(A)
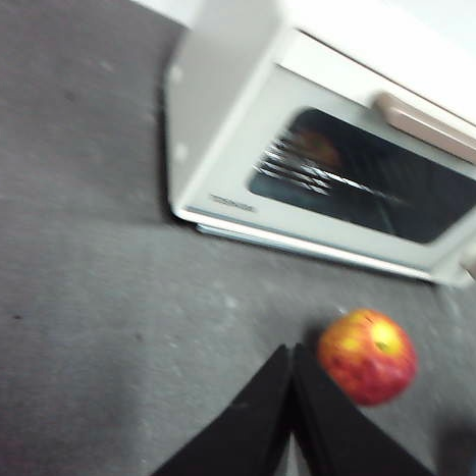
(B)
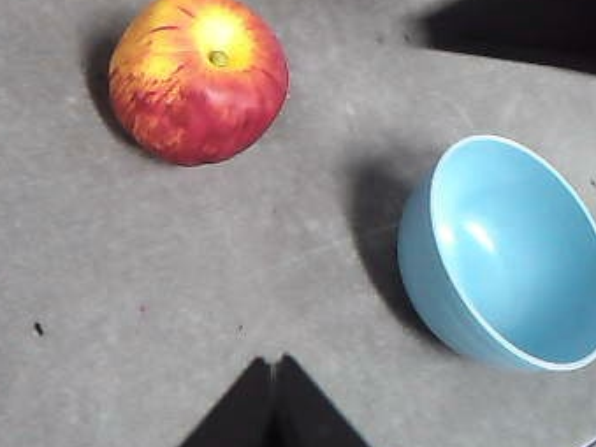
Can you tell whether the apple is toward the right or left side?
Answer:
Left
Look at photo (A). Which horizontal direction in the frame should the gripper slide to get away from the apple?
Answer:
Left
